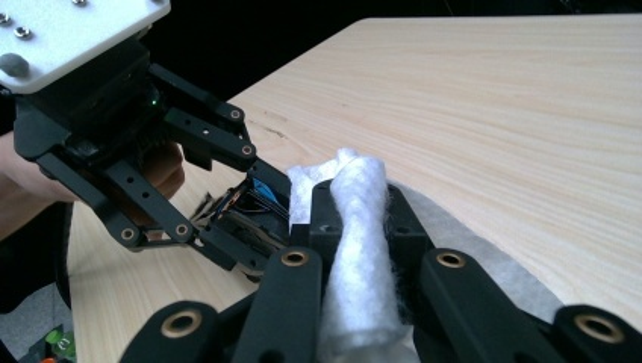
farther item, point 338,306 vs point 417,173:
point 417,173
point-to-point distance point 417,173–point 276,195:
150 millimeters
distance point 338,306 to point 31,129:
161 millimeters
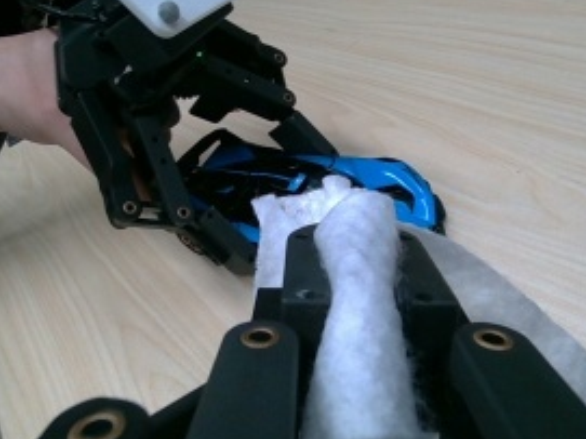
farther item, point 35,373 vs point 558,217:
point 35,373
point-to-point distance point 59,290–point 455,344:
261 millimeters
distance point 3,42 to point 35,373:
162 millimeters
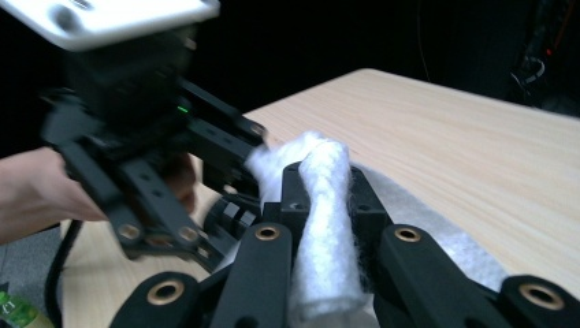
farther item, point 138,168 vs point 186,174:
point 186,174
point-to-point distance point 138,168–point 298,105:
424 millimeters
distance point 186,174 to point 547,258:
282 millimeters
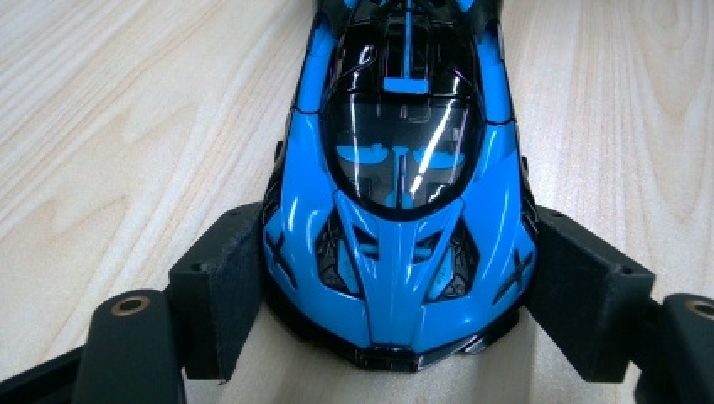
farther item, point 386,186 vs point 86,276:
point 86,276
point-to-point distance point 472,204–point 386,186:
19 millimeters
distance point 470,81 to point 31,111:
158 millimeters
